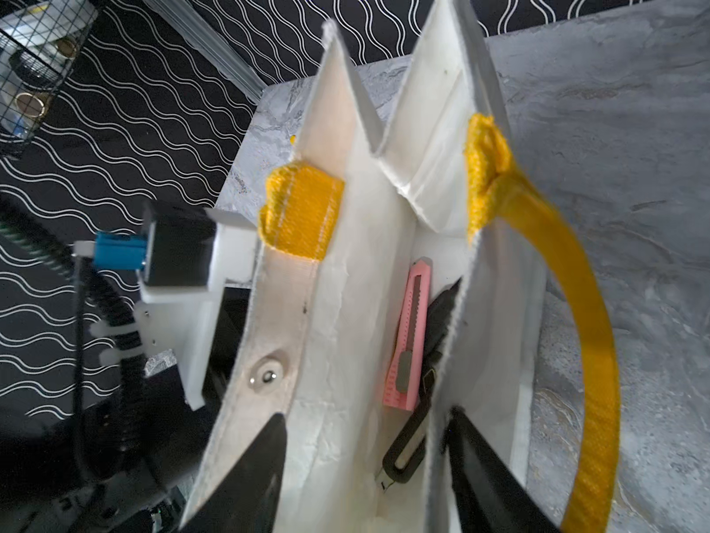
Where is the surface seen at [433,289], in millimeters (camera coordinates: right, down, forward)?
(78, 21, 290)

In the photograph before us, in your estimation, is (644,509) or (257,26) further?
(257,26)

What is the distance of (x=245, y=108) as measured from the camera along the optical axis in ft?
2.479

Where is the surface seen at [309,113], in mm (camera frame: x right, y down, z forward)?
(-20, -63, 131)

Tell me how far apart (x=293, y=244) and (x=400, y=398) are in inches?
7.64

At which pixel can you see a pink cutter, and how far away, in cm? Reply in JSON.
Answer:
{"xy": [411, 342], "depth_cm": 27.7}

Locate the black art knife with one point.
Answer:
[411, 435]

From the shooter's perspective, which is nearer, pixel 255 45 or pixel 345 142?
pixel 345 142

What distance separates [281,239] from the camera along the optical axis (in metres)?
0.129

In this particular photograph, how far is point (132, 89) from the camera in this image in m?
0.607

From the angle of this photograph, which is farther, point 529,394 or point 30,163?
point 30,163

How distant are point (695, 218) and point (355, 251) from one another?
11.14 inches

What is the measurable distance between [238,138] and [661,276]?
814mm

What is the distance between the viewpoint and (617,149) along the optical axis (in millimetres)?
267

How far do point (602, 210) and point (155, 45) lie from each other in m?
0.823

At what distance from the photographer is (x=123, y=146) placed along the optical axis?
609 millimetres

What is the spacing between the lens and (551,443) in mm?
236

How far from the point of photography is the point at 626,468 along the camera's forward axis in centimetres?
20.8

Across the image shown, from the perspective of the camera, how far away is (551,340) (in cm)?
25.5
